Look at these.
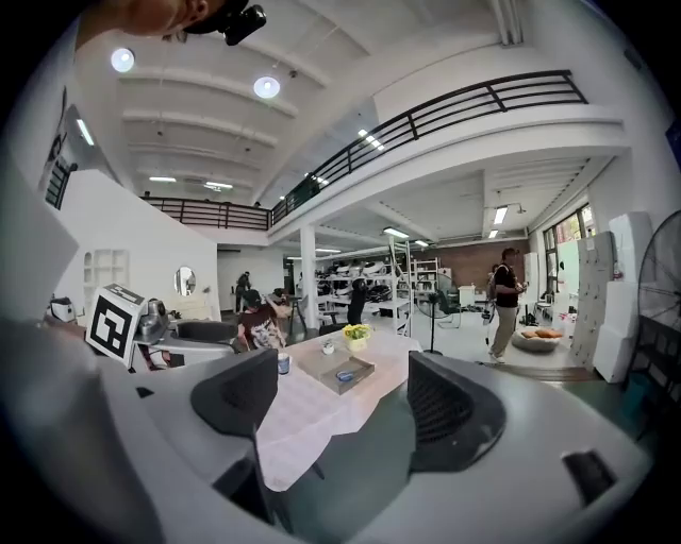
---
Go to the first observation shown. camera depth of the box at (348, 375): 0.7 m
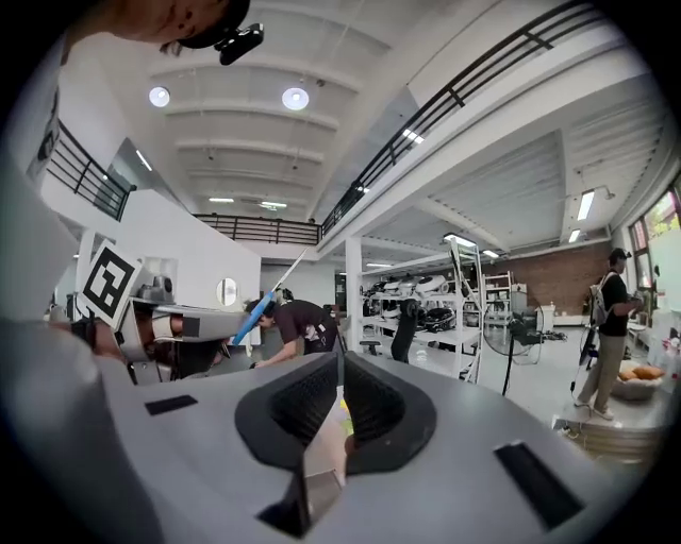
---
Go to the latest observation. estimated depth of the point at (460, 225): 2.6 m
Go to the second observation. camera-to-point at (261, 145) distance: 4.3 m
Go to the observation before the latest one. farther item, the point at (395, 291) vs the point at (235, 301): The point at (235, 301)
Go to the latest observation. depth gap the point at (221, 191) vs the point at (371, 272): 3.8 m
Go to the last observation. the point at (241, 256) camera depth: 3.2 m
